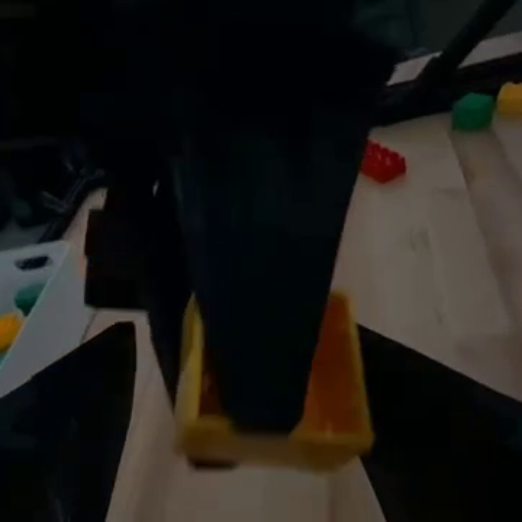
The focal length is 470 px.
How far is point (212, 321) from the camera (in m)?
0.078
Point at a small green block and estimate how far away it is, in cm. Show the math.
Location: (474, 108)
Edges: (453, 111), (493, 111)
Span in pixels = 493 - 453 = 40 px
Real span: about 4.3 cm
Depth = focal length * real span / span in pixels = 470 * 4.3 / 40 = 50.5 cm
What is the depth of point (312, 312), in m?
0.081
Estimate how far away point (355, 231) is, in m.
0.485
